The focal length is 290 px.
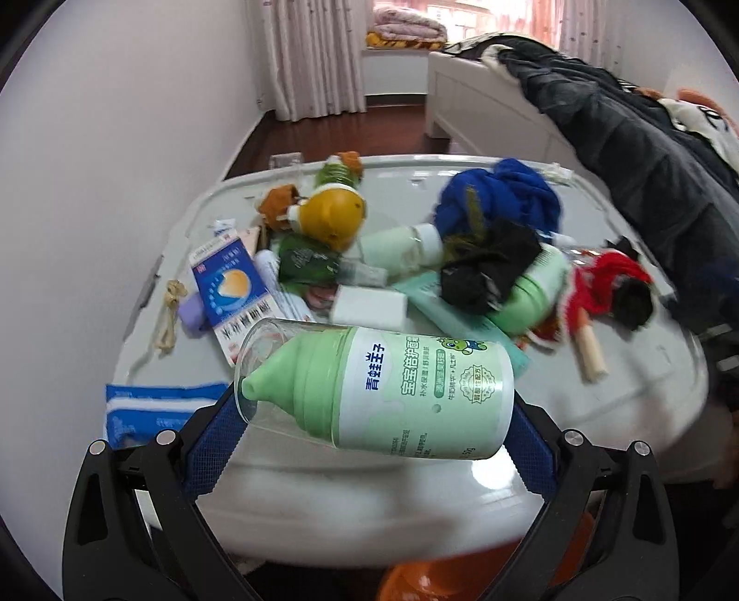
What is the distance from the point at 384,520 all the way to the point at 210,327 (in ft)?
0.68

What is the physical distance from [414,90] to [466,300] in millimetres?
2097

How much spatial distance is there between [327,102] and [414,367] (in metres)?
1.95

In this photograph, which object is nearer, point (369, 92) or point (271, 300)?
point (271, 300)

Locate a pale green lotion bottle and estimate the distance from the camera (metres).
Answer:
[378,394], 0.082 metres

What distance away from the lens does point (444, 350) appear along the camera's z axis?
91 mm

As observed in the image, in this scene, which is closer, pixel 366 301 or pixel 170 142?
pixel 366 301

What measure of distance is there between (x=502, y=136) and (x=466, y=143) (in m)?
0.26

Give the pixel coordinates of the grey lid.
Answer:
(624,398)

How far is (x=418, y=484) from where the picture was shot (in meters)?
0.15

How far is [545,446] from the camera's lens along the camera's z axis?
0.204 feet

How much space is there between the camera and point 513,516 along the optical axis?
12.7 cm

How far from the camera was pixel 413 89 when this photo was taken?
5.315 ft

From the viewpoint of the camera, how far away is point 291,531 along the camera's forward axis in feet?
0.42

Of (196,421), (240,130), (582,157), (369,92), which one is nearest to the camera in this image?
(196,421)

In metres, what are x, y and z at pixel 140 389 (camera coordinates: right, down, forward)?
(-0.183, 0.071, 0.166)

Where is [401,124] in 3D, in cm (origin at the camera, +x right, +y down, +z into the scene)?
(18.9, -104.7, 146.1)

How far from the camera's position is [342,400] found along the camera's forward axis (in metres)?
0.08

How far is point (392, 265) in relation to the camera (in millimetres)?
232
